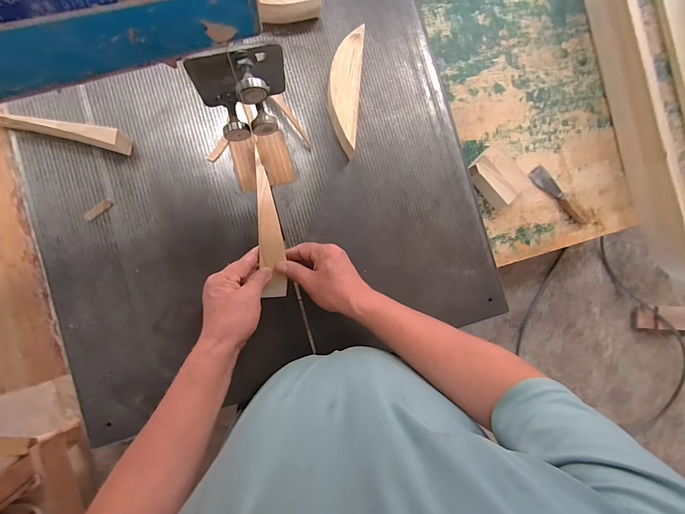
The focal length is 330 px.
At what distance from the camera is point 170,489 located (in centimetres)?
32.0

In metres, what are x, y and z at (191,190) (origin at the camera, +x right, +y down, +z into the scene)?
(-0.227, -0.100, 0.499)

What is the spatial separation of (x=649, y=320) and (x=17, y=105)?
2468 mm

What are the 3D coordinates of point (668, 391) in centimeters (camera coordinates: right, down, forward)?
(178.2, 73.6, 181.6)

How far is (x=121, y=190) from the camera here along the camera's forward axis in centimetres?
48.6

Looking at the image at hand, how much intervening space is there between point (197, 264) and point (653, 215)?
3.114 feet

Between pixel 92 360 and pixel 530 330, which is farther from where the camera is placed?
pixel 530 330

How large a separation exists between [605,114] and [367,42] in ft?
1.976

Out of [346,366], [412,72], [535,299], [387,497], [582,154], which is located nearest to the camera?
[387,497]

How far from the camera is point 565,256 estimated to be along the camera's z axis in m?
1.672

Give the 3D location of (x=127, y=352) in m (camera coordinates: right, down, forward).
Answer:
(-0.306, 0.136, 0.474)

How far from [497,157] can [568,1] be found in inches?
18.46

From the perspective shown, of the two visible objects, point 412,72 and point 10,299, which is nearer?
point 10,299

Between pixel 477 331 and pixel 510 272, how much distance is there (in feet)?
1.153

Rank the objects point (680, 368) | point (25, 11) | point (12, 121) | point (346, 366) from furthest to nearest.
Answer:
point (680, 368)
point (12, 121)
point (346, 366)
point (25, 11)

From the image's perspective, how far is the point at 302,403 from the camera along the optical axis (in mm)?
320

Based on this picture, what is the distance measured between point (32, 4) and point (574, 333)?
208.8cm

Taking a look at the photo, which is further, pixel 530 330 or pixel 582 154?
pixel 530 330

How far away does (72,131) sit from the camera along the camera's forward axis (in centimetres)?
44.8

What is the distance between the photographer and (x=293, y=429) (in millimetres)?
287

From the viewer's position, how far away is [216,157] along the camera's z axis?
50.9 centimetres

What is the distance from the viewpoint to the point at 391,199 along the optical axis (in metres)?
0.548

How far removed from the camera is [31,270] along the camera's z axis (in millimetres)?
461
